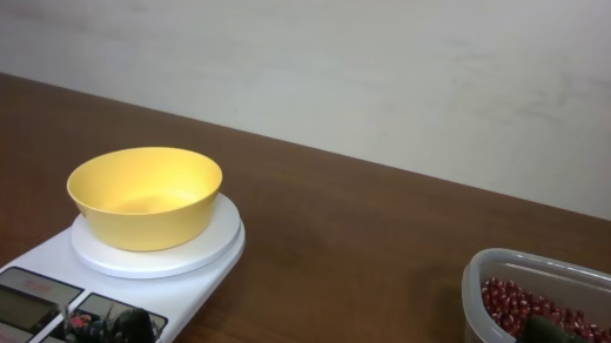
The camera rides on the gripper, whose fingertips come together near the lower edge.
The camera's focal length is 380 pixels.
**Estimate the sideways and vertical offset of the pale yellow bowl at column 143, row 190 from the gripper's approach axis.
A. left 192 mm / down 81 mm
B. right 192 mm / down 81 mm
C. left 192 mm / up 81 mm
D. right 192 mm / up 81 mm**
A

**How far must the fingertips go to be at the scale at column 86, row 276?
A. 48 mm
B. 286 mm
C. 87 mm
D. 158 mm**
B

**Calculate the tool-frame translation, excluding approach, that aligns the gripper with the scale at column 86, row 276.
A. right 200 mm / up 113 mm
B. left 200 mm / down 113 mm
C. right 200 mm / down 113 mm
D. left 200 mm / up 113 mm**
B

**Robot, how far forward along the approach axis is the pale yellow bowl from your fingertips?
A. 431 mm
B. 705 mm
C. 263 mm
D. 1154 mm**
C

